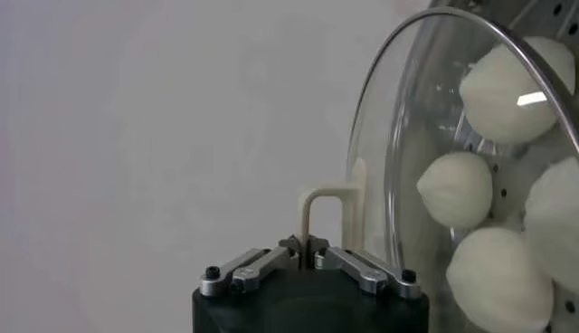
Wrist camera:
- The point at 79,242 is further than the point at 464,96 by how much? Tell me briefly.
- About 0.244 metres further away.
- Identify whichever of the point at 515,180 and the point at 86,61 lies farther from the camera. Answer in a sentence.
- The point at 86,61 is the more distant one.
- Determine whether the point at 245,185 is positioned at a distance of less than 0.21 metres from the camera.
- No.
